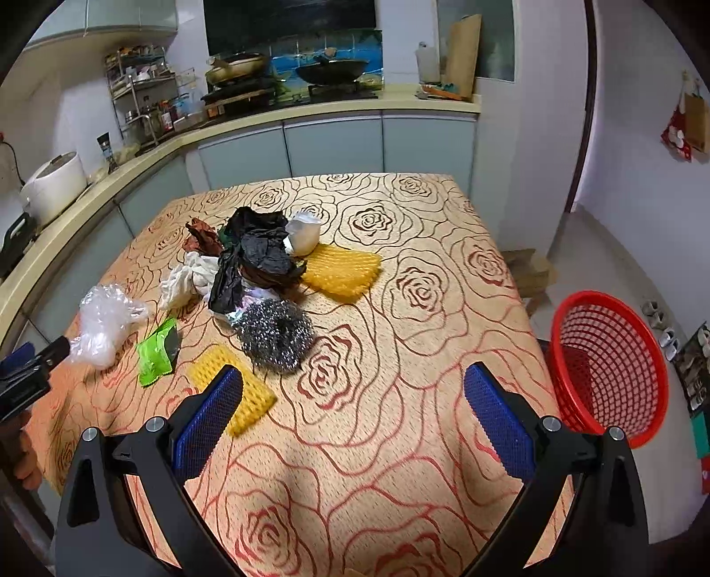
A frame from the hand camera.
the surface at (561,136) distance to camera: 0.604 meters
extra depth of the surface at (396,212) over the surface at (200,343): 0.142 meters
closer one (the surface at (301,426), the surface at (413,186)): The surface at (301,426)
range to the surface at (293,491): 0.147 meters
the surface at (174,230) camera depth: 0.425 meters
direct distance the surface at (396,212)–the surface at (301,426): 0.313 meters
